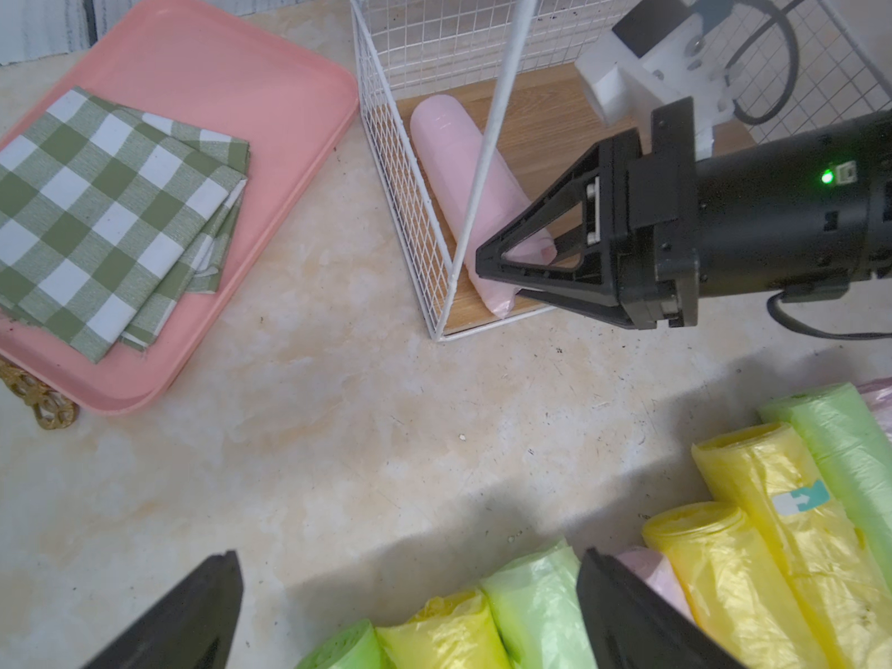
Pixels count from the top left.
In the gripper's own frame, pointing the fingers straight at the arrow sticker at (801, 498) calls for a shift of 20.5 cm to the right and 5.9 cm down.
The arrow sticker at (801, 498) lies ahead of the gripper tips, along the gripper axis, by 7.7 cm.
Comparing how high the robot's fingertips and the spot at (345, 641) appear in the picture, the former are higher.
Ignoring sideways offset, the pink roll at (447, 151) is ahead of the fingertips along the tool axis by 22.4 cm.
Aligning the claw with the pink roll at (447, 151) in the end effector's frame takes 3.3 cm to the right and 8.8 cm up.
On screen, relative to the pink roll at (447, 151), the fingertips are lower.
